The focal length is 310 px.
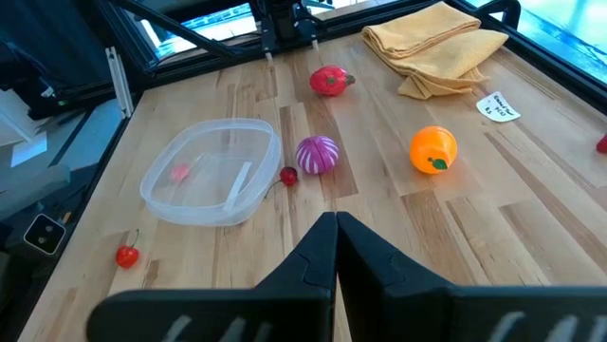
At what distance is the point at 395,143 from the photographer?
42.6 cm

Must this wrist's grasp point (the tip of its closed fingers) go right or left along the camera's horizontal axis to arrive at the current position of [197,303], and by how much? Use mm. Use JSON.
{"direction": "left", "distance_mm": 23}

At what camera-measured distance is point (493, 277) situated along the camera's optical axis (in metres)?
0.28

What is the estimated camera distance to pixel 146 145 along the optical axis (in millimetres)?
545

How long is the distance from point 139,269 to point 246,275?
13.7 cm

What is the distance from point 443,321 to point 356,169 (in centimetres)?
37.4

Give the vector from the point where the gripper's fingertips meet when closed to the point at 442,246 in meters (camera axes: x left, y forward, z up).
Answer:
(-0.124, 0.201, -0.056)

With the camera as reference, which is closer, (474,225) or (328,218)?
(328,218)

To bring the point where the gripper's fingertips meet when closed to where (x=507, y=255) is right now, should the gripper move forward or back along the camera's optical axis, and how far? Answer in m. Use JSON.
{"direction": "forward", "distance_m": 0.181}

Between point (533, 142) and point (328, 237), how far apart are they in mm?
405

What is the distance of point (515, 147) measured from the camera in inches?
14.93

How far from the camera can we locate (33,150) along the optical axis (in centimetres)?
230.3

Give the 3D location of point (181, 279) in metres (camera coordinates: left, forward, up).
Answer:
(0.142, 0.342, -0.120)

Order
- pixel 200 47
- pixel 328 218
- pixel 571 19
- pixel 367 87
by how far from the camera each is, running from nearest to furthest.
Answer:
pixel 328 218 < pixel 367 87 < pixel 200 47 < pixel 571 19

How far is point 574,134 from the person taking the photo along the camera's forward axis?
0.38 metres

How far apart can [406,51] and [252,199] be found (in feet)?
1.35

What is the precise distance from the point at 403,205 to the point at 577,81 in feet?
1.05

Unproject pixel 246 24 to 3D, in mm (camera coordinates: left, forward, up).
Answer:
(174, 851, 408)

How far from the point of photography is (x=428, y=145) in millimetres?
354

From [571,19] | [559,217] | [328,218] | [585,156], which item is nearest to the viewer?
[328,218]

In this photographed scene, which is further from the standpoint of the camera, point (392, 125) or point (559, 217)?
point (392, 125)

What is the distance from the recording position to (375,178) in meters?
0.39

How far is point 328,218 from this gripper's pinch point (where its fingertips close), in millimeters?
12

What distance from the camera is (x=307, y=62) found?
649 millimetres

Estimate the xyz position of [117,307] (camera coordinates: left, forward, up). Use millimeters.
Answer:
(22, 36, -16)

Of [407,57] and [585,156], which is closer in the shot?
[585,156]

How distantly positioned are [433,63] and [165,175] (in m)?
0.47
